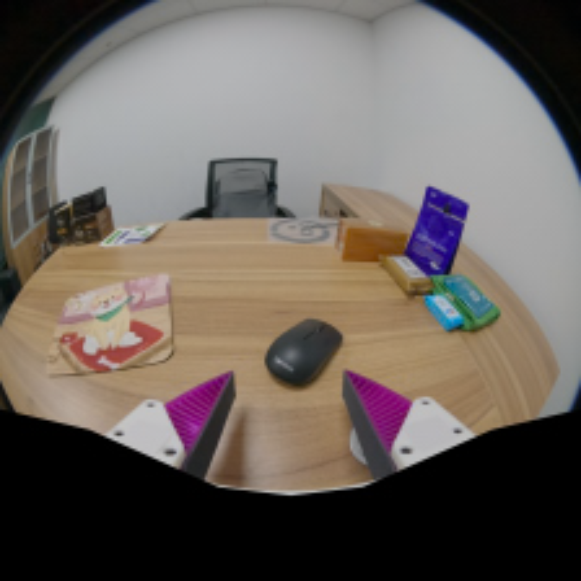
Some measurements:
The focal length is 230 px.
Edge to edge, the mouse spans 5.8 centimetres.
